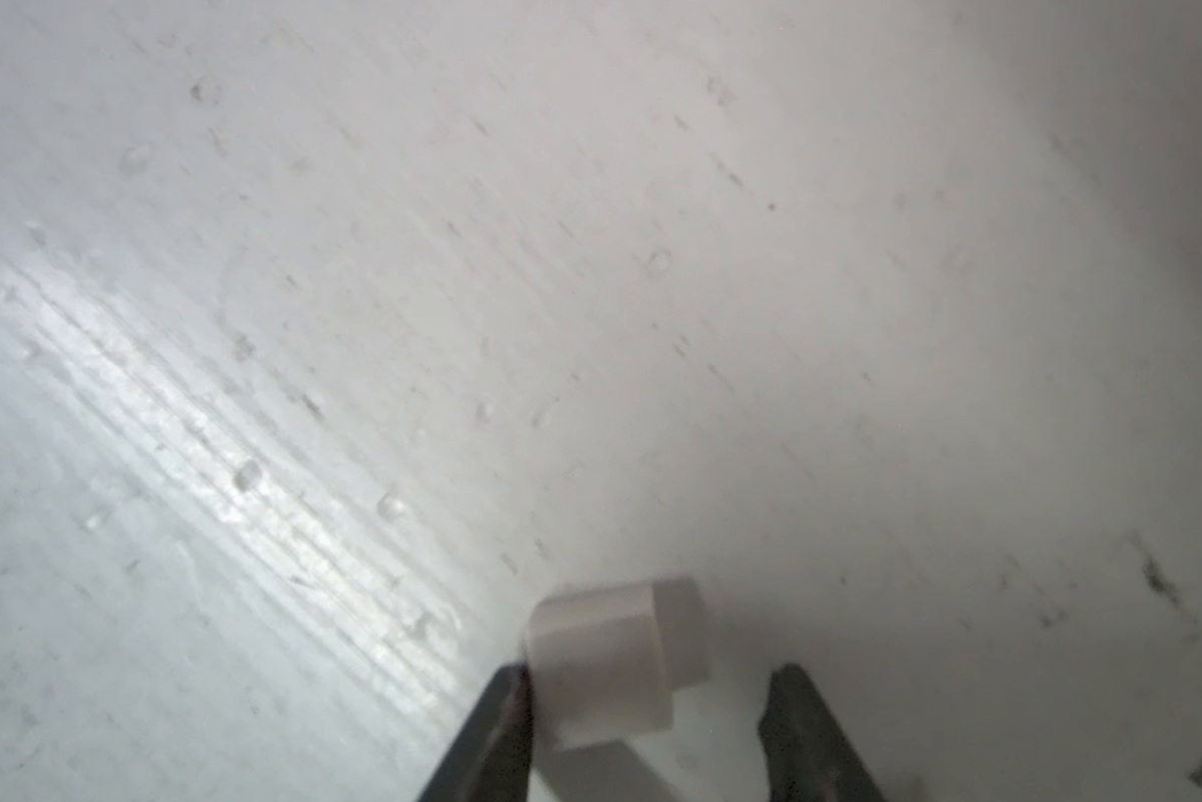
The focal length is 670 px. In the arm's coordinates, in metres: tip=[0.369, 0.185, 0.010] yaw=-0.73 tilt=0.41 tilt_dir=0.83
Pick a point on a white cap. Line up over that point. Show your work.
White cap: at (609, 666)
Spot straight below the gripper: (653, 704)
Gap right in the image ≈ -0.007 m
Gap up in the image ≈ 0.007 m
Image right, in the arm's axes = (cos(yaw), sin(yaw)) = (cos(-0.73), sin(-0.73)) = (0.745, -0.667)
Image up, in the arm's axes = (-sin(yaw), cos(yaw)) = (0.667, 0.745)
Move = gap right · image right + gap up · image up = -0.007 · (0.745, -0.667) + 0.007 · (0.667, 0.745) = (-0.001, 0.010) m
Target = tip + move = (0.369, 0.185) + (-0.001, 0.010) = (0.368, 0.195) m
Distance to move = √((-0.001)² + 0.010²) = 0.010 m
Lined up before the move (within 0.02 m)? 0.010 < 0.02, so yes
